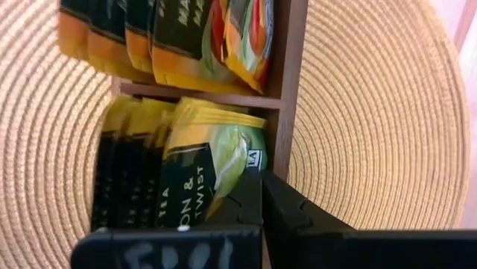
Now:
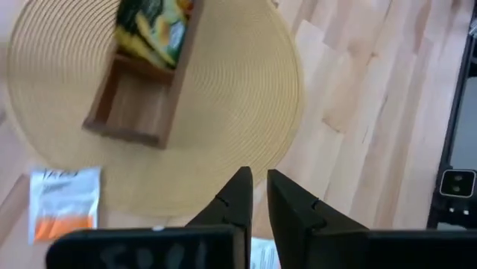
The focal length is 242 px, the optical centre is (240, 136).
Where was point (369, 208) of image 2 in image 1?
out of view
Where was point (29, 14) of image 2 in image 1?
out of view
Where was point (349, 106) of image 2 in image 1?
out of view
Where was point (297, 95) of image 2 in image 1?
[459, 179]
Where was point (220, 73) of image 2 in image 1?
[323, 173]
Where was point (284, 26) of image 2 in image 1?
[443, 39]
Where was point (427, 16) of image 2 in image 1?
out of view
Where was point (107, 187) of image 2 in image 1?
out of view
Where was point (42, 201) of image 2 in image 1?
out of view
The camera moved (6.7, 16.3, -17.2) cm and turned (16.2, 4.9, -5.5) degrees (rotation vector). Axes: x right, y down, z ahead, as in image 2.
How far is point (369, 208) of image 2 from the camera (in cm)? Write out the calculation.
Same point in image 1: out of view, so can't triangulate
Depth ≈ 35.9 cm
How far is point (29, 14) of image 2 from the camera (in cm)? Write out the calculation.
Same point in image 1: out of view, so can't triangulate
Depth ≈ 28.2 cm
